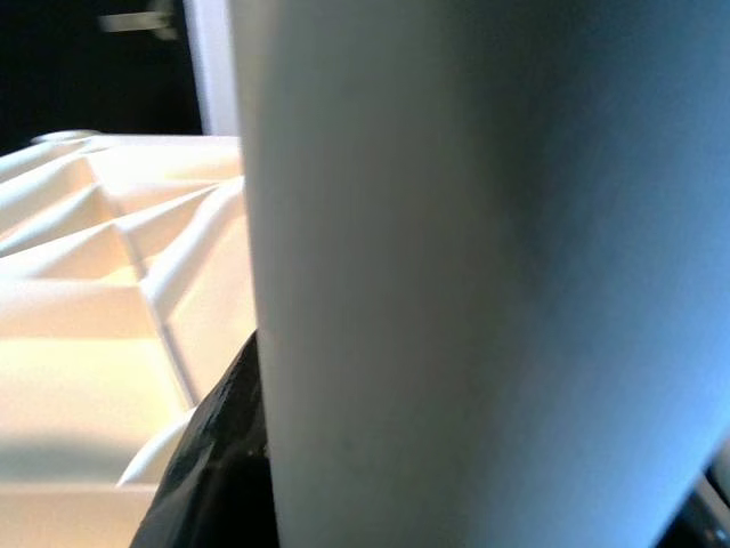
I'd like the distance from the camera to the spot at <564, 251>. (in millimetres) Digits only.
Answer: 41
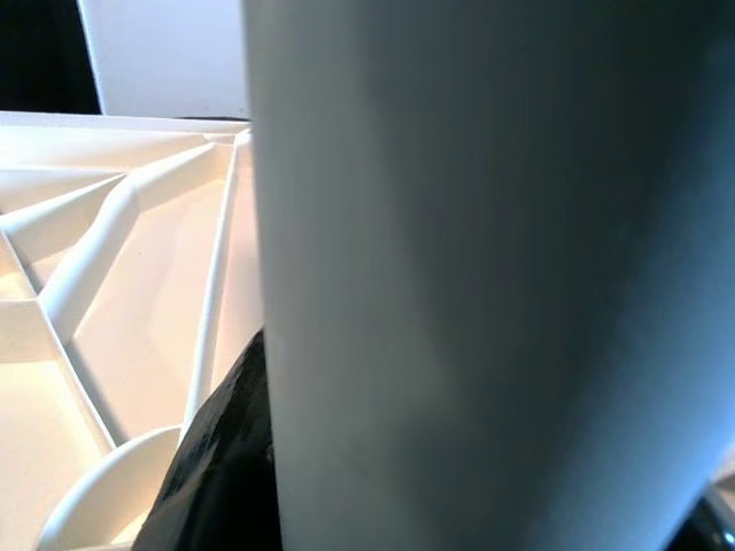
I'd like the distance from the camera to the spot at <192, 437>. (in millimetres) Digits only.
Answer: 64
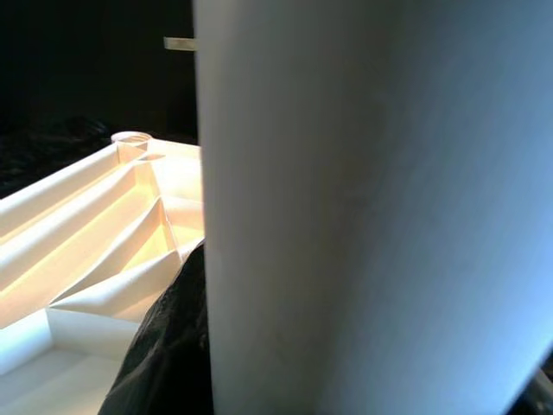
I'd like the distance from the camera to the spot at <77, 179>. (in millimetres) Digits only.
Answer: 326
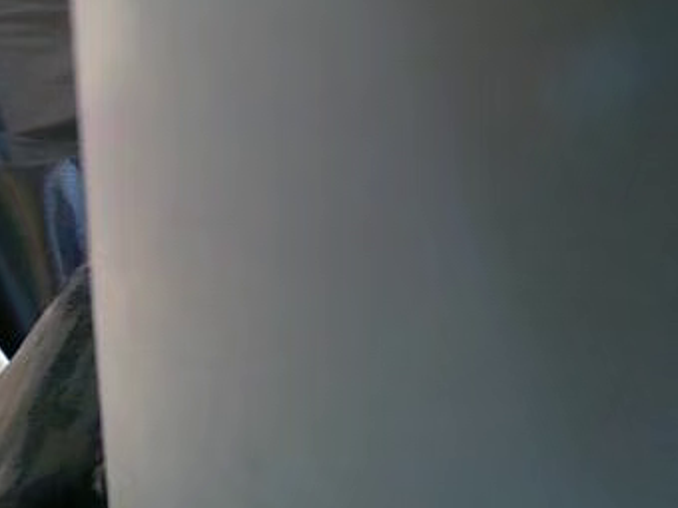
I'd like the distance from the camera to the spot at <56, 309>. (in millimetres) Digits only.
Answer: 76
